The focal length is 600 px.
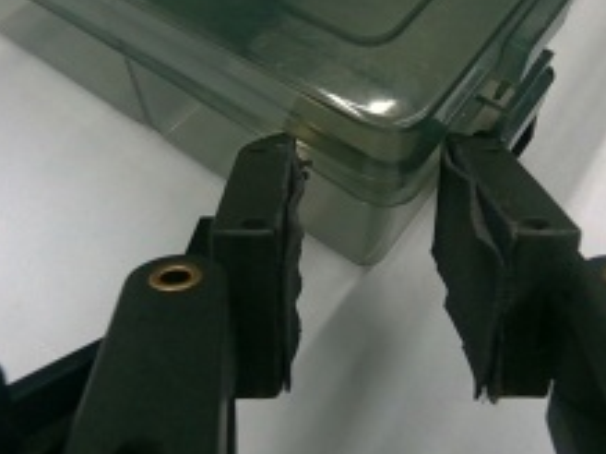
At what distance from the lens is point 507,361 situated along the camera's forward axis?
0.075m

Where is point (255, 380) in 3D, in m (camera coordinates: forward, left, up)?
(0.081, 0.006, -0.020)

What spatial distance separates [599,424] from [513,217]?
24 millimetres

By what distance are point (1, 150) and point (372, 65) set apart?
9.8 cm

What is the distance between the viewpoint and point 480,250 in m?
0.077

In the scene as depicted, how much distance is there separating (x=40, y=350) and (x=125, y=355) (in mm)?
70

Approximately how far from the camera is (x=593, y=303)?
6.3 centimetres

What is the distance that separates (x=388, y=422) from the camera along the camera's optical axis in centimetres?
11.4

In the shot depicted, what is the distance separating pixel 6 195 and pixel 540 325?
12.0 cm

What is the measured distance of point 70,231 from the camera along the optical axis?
135mm

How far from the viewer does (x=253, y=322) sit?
0.078 meters

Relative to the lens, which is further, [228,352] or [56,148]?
[56,148]

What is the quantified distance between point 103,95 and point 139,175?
0.024 m

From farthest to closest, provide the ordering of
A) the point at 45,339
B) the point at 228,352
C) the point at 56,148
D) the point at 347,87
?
the point at 56,148, the point at 45,339, the point at 347,87, the point at 228,352

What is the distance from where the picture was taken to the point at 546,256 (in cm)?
6.9

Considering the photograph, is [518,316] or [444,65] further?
[444,65]

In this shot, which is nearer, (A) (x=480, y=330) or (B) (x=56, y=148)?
(A) (x=480, y=330)

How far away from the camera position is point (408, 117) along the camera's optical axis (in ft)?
0.296

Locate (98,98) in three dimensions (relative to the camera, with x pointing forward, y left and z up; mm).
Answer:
(155, 52, 33)

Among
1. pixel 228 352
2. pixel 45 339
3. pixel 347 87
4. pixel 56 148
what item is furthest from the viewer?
pixel 56 148

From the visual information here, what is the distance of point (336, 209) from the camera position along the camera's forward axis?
0.111 m

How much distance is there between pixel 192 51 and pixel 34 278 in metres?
0.061

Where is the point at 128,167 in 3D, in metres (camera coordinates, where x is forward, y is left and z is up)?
(0.144, 0.041, 0.014)
